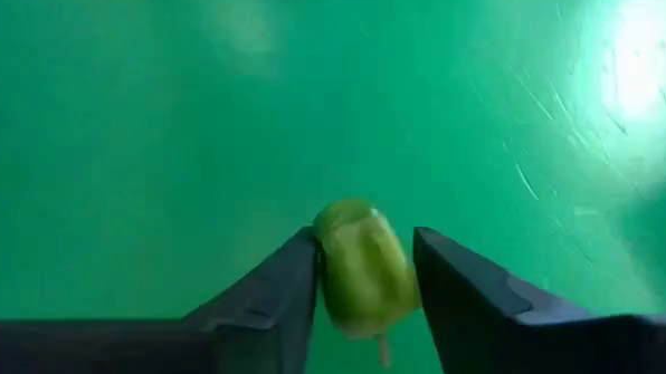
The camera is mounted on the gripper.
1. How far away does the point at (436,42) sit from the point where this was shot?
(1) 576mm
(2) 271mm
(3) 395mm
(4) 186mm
(4)
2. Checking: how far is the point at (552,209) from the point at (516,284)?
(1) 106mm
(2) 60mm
(1)
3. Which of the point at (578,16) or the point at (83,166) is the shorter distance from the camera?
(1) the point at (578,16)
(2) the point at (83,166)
(2)
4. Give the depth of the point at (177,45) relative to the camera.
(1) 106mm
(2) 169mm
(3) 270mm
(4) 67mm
(2)
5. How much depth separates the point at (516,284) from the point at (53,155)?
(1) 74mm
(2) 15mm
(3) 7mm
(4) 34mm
(1)
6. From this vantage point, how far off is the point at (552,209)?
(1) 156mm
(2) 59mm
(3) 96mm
(1)
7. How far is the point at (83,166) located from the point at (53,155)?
13mm
